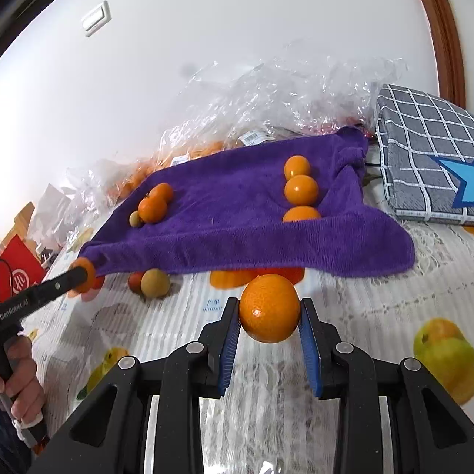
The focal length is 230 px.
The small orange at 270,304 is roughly 1.2in across.
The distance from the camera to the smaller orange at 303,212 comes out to 7.1in.
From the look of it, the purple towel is 11.6in from the camera.
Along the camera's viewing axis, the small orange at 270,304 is 4.1in out.
